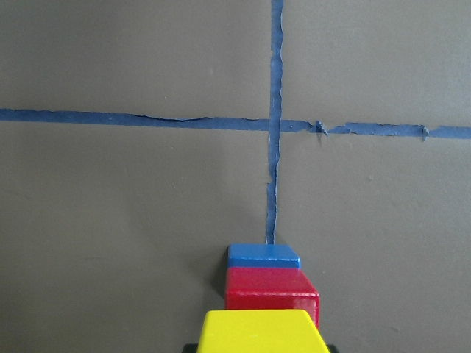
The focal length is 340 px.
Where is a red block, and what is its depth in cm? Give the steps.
Position in the image: (252, 287)
Endpoints: (226, 281), (319, 300)
Apparent span = √((319 − 226)² + (300 − 281)²) = 95 px
True span ≈ 5.3 cm
Distance = focal length × true span / apparent span = 340 × 5.3 / 95 = 19.0 cm
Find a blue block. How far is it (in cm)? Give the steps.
Position in the image: (244, 255)
Endpoints: (228, 254), (299, 256)
Apparent span = √((299 − 228)² + (256 − 254)²) = 71 px
True span ≈ 5.0 cm
Distance = focal length × true span / apparent span = 340 × 5.0 / 71 = 23.9 cm
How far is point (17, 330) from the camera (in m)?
0.276
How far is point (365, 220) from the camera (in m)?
0.286
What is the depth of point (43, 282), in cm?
27.7
